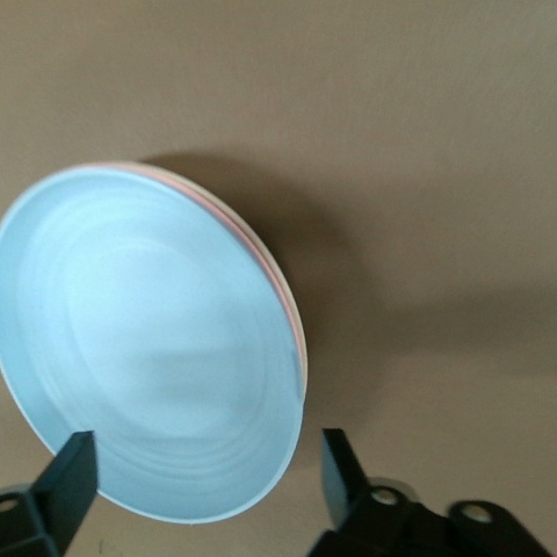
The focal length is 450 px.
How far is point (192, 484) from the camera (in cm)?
25.5
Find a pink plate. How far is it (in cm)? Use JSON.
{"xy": [273, 276], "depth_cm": 20.5}
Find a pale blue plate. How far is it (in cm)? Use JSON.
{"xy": [143, 348], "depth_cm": 26.1}
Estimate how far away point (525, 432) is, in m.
0.209
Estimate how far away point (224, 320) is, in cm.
23.4
